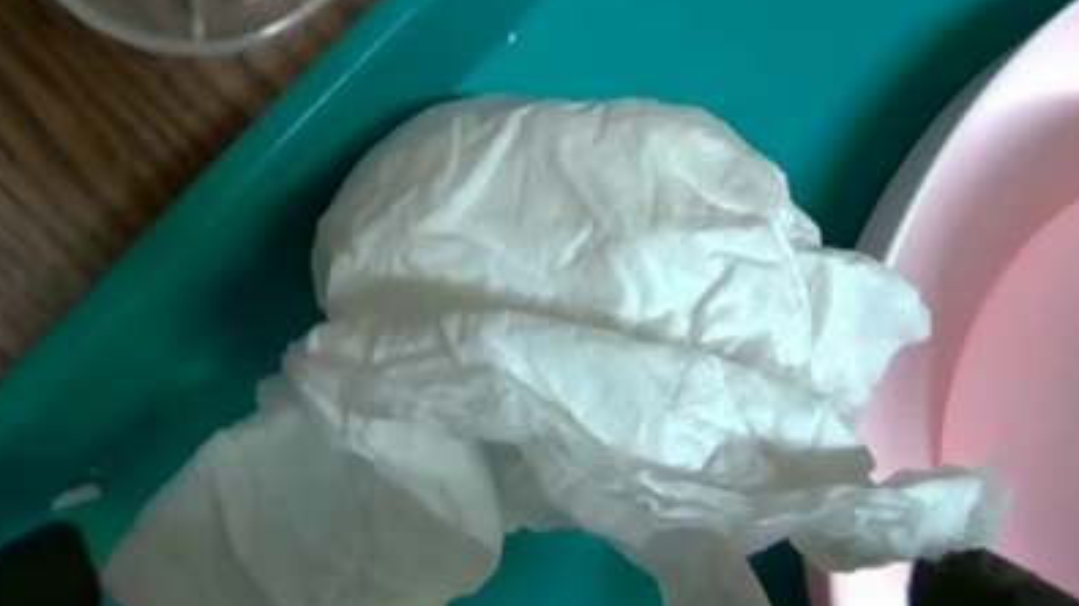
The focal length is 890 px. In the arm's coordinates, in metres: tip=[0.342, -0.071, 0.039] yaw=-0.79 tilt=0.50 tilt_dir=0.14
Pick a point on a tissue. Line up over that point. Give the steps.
Tissue: at (594, 358)
Going straight down, the gripper lands at: (487, 561)
Gap right in the image ≈ 0.008 m
Gap up in the image ≈ 0.024 m
Image right, in the arm's axes = (cos(yaw), sin(yaw)) = (cos(-0.79), sin(-0.79)) = (0.704, -0.710)
Image up, in the arm's axes = (-sin(yaw), cos(yaw)) = (0.710, 0.704)
Move = gap right × image right + gap up × image up = 0.008 × (0.704, -0.710) + 0.024 × (0.710, 0.704) = (0.023, 0.011) m
Goal = tip + move = (0.342, -0.071) + (0.023, 0.011) = (0.365, -0.060) m
Distance to move = √(0.023² + 0.011²) = 0.025 m
Already lined up (within 0.02 m)? 0.025 ≥ 0.02, so no
